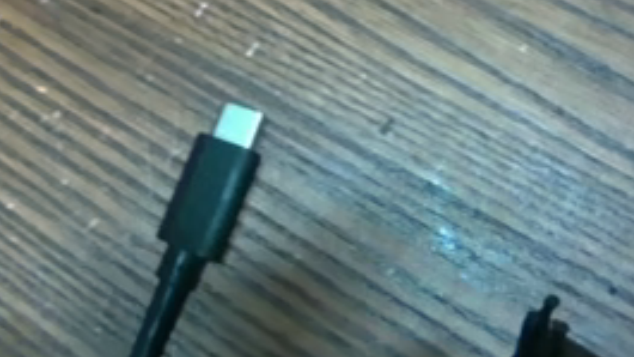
At what distance from the camera does point (154,252) appear?
Close to 5.4 inches.
camera to point (403,214) distance pls
I'd say 5.5 inches.
Is point (539,56) at less than 10 inches from the camera? Yes or no?
yes
How far back from the lens is point (412,276)?
Estimated at 5.4 inches.
